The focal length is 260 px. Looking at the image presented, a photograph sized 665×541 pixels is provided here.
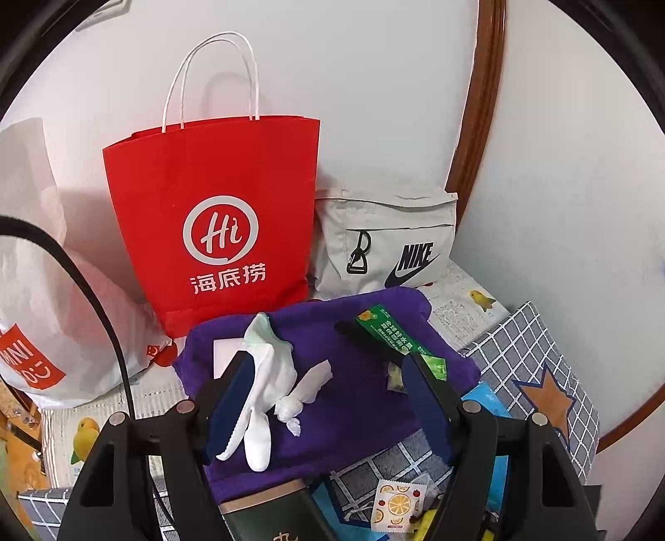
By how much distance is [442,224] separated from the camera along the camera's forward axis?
45.2 centimetres

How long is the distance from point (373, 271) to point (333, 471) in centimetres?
28.3

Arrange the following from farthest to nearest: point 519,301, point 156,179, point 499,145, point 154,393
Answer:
point 519,301
point 499,145
point 154,393
point 156,179

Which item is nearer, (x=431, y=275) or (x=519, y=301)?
(x=431, y=275)

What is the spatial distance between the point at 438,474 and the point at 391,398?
121 mm

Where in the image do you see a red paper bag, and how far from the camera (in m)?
(216, 216), 0.240 m

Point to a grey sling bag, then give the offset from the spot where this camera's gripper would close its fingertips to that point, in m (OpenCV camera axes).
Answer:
(387, 240), offset (0.092, -0.110, 0.251)

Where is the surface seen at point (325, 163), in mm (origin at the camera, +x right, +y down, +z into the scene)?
(-5, -225, 420)

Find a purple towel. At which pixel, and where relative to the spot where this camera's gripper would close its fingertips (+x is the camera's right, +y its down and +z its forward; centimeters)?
(356,399), offset (3.5, 10.0, 16.2)

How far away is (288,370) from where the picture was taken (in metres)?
0.27

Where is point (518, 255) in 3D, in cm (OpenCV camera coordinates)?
(50.7, -8.9, 53.7)

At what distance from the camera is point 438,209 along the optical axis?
44.7cm

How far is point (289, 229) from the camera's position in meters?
0.29

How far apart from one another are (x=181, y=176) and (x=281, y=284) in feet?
0.63

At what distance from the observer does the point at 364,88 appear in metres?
0.35

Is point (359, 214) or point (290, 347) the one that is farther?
point (359, 214)

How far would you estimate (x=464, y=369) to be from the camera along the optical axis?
30.1cm

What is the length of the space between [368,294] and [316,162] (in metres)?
0.22

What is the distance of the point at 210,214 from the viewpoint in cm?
23.6

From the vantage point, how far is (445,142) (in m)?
0.53
